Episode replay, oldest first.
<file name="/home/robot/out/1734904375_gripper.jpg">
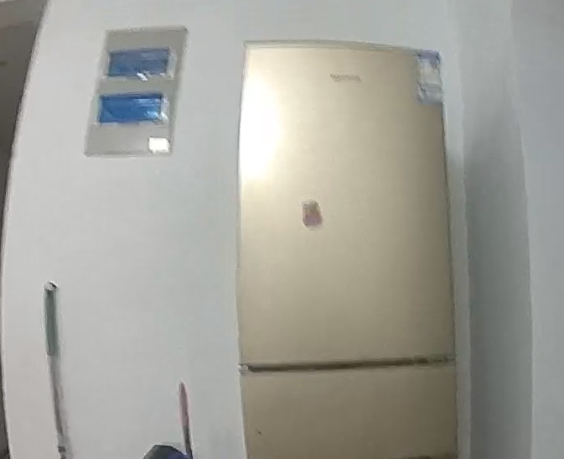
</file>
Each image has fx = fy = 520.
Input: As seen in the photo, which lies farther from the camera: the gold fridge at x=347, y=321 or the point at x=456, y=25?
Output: The point at x=456, y=25
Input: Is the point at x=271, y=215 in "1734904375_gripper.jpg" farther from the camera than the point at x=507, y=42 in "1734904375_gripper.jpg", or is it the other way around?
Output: The point at x=507, y=42 in "1734904375_gripper.jpg"
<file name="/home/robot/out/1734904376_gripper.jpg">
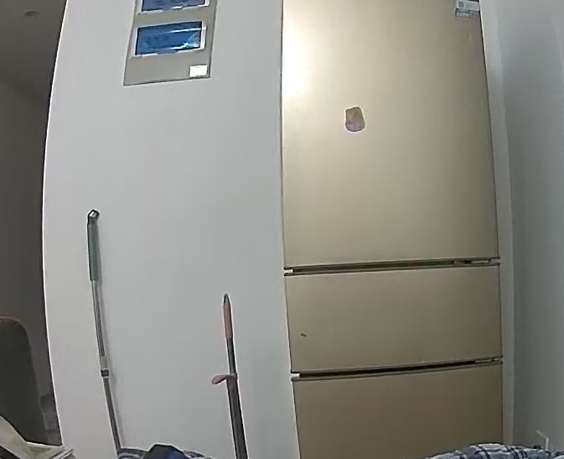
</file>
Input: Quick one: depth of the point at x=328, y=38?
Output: About 1.24 m
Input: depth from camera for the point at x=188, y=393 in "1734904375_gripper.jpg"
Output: About 1.62 m
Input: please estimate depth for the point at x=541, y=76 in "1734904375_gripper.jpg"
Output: About 1.41 m
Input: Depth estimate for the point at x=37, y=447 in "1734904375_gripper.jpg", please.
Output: About 1.58 m
